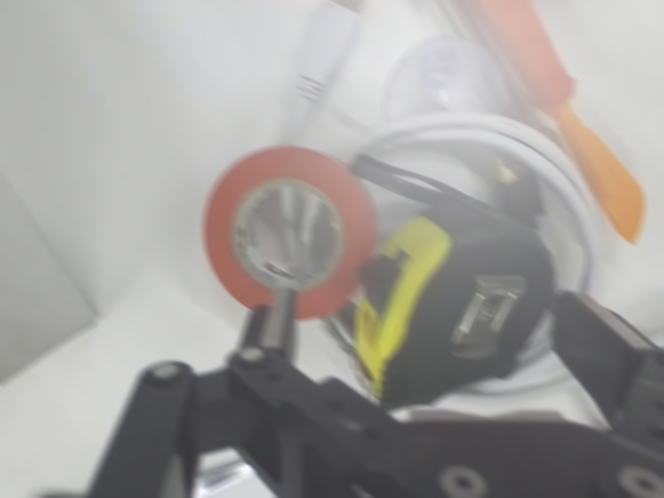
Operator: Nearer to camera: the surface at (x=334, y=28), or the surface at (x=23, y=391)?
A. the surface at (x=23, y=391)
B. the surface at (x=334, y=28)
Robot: B. the surface at (x=334, y=28)
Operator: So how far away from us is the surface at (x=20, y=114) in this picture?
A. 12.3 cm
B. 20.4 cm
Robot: B. 20.4 cm
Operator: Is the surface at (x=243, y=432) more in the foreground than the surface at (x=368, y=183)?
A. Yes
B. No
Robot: A. Yes
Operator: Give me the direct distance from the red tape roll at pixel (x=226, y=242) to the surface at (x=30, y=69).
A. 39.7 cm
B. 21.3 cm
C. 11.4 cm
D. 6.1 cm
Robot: C. 11.4 cm
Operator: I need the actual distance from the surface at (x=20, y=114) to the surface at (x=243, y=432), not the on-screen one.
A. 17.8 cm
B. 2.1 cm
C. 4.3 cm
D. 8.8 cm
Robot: A. 17.8 cm
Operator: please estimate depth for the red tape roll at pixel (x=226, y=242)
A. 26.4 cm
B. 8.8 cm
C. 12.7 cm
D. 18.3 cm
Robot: D. 18.3 cm
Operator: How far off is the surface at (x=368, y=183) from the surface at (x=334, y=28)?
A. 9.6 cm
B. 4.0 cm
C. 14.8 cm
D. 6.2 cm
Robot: D. 6.2 cm
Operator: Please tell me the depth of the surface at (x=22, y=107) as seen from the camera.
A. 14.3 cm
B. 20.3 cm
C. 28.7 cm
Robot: B. 20.3 cm
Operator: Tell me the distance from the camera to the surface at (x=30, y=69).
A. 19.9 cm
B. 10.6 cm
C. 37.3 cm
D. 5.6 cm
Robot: A. 19.9 cm
